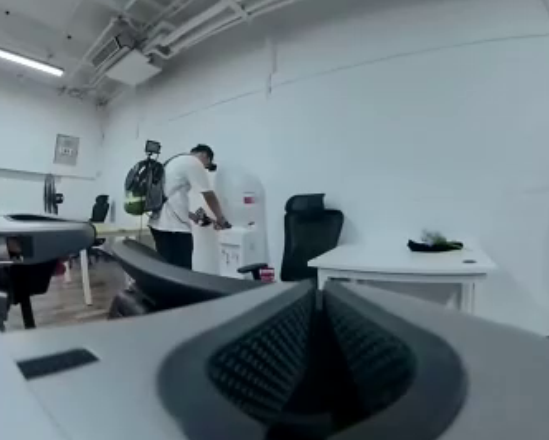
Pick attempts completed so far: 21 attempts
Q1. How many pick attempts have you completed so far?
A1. I have completed 21 pick attempts so far.

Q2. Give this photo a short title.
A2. Person with backpack in a white office

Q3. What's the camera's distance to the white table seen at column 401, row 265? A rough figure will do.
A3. 113 cm

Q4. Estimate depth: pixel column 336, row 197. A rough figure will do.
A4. 182 cm

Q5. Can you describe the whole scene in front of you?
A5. I'm looking across a white-walled room with light-topped desks and dark office chairs. A person in a white shirt and dark trousers, wearing a backpack, is bent over a white unit by the wall. Pipes and a lit strip light run along the ceiling, and my gripper's dark fingers fill the bottom of the view.

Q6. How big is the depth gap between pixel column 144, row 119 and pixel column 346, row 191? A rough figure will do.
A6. 167 cm

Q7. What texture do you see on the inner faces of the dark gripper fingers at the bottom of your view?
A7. They have a grid-like pattern of small raised bumps or dimples.

